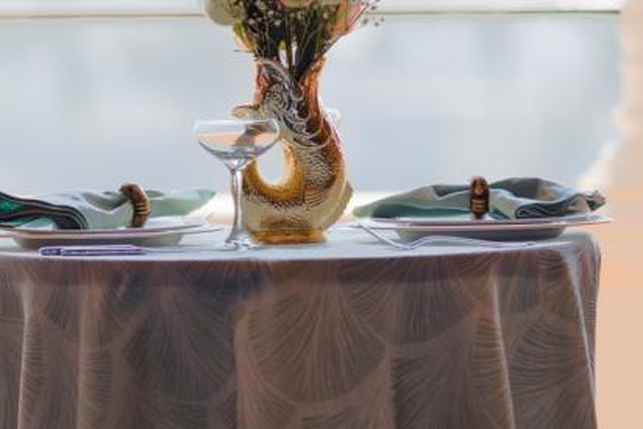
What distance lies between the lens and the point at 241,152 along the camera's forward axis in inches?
161

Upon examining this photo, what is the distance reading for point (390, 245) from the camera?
13.0ft

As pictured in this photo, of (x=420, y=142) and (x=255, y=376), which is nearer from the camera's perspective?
(x=255, y=376)

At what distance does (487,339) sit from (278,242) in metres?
0.66

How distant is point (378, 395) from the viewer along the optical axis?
137 inches

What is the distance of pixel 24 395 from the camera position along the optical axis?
3.62 meters

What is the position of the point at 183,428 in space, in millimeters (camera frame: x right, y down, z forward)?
(-151, 233, 3553)

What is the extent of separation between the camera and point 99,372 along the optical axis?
353 centimetres

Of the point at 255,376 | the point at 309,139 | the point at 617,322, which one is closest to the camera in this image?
the point at 255,376

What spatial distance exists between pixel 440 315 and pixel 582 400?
0.90 feet

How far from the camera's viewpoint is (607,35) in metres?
9.47

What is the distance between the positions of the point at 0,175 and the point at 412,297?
251 inches

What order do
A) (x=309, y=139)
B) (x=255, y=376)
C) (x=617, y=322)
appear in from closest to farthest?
(x=255, y=376)
(x=309, y=139)
(x=617, y=322)

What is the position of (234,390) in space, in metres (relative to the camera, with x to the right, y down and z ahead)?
(-0.09, 0.19, 3.53)

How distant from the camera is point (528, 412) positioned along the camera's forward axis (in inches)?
147

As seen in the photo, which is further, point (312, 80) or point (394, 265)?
point (312, 80)

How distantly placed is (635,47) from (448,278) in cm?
531

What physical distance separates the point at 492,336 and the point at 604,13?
546 cm

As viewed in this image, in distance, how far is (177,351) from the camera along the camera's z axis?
11.7 ft

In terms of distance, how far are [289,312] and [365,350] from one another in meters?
0.10

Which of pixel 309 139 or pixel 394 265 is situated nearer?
pixel 394 265

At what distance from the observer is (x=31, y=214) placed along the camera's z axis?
13.3 ft

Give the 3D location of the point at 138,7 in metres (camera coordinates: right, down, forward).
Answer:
(-0.51, -0.57, 8.96)
